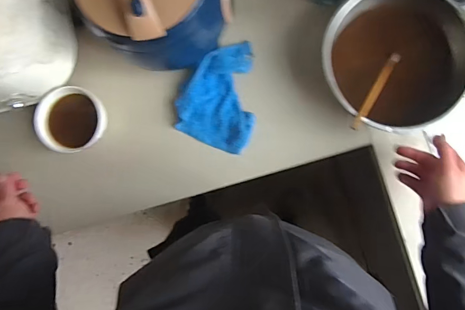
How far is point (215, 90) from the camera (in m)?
0.622
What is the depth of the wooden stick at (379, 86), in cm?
57.1
